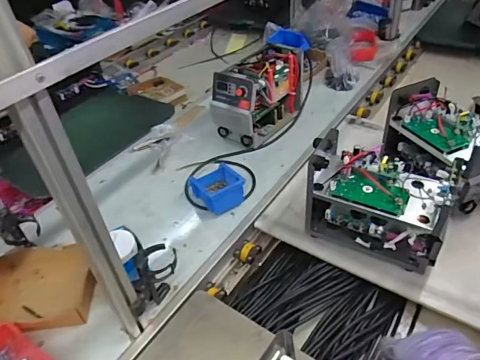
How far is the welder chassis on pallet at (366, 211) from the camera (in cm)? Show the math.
Edge pixels: (306, 175), (447, 226)
True size: about 33.2 cm
Size in pixels = sqrt((447 - 306)^2 + (226 - 175)^2) = 150 px
Focal length: about 390 px
Depth = focal length * true size / size in pixels = 390 * 33.2 / 150 = 86.3 cm
